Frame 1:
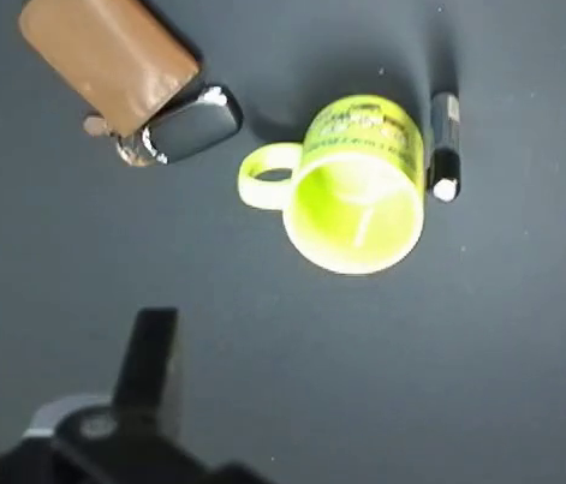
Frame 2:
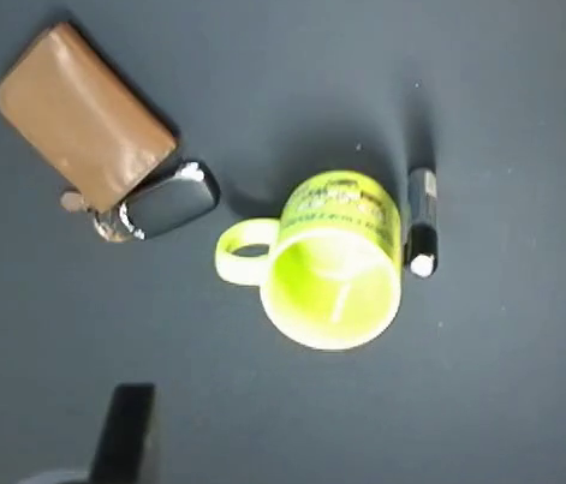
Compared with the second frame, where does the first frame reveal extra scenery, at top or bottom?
bottom
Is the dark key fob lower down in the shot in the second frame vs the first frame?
yes
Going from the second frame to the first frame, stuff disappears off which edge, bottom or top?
top
